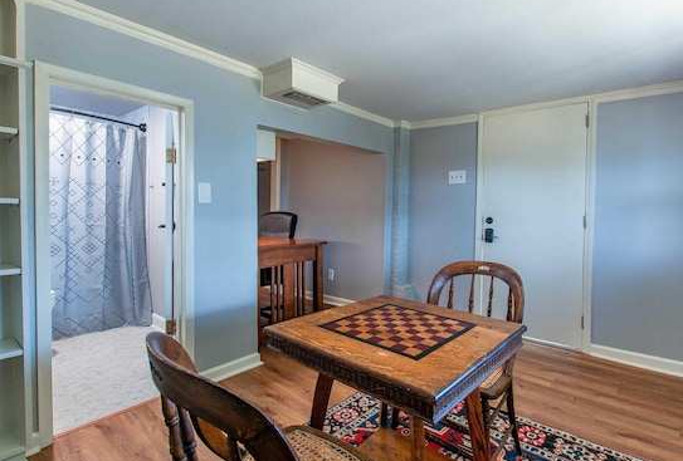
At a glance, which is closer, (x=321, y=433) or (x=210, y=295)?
(x=321, y=433)

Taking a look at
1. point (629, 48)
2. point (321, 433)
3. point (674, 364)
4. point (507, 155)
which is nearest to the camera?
point (321, 433)

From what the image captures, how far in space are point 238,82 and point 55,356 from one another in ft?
8.00

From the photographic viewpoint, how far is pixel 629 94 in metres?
2.62

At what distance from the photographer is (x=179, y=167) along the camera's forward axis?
7.45 ft

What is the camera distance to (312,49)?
2162mm

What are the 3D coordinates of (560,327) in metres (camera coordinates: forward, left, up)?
(3.03, -1.88, -0.83)

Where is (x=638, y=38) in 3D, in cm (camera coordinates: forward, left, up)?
(184, -162, 105)

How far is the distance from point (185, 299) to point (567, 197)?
119 inches

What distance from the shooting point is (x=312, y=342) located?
127 centimetres

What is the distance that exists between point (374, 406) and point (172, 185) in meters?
1.93

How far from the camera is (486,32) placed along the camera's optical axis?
6.08 feet

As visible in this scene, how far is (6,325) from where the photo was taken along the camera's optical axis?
1736 mm

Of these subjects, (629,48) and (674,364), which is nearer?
(629,48)

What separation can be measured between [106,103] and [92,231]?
3.83 feet

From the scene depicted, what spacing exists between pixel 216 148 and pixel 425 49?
1446 millimetres

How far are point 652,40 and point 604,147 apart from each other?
105cm

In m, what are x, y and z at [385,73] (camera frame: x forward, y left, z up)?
(2.49, -0.31, 1.11)

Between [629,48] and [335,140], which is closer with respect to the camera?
[629,48]

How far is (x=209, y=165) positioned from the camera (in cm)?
234

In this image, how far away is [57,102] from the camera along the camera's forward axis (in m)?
3.27

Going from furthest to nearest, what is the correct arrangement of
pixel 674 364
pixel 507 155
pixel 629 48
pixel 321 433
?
pixel 507 155
pixel 674 364
pixel 629 48
pixel 321 433

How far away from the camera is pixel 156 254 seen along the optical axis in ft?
11.6
